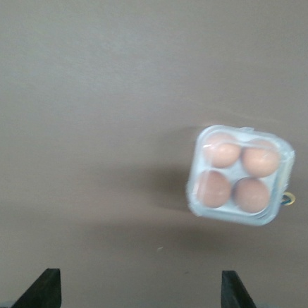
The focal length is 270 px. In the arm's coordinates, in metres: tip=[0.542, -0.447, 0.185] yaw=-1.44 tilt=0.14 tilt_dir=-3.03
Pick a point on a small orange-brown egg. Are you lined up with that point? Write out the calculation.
Small orange-brown egg: at (252, 195)
Going straight down, the gripper lands at: (151, 187)
Error right in the picture ≈ 0.113 m
Error up in the picture ≈ 0.002 m
Picture right, in the arm's axes = (cos(yaw), sin(yaw)) = (cos(-1.44), sin(-1.44)) = (0.130, -0.991)
Picture up, in the arm's axes = (-sin(yaw), cos(yaw)) = (0.991, 0.130)
Move = error right * picture right + error up * picture up = 0.113 * (0.130, -0.991) + 0.002 * (0.991, 0.130) = (0.017, -0.112) m
New position = tip + move = (0.542, -0.447) + (0.017, -0.112) = (0.559, -0.559) m
Distance to move = sqrt(0.017^2 + (-0.112)^2) = 0.113 m
Lined up (within 0.02 m)? 0.113 >= 0.02, so no
